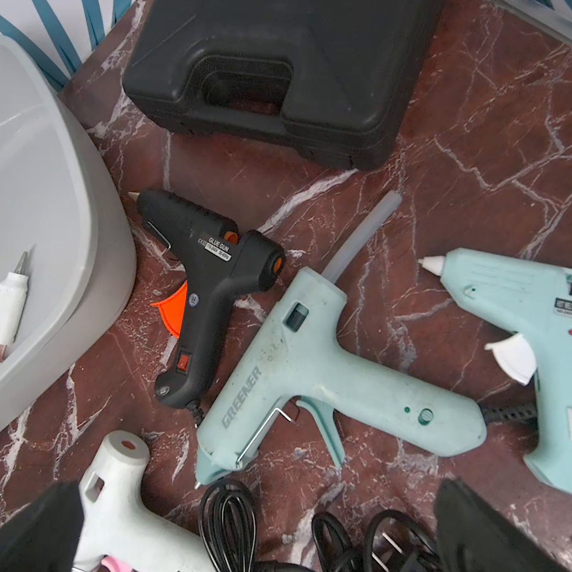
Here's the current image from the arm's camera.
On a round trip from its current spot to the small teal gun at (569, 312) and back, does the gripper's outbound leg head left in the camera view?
No.
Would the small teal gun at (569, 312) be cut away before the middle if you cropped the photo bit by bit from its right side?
Yes.
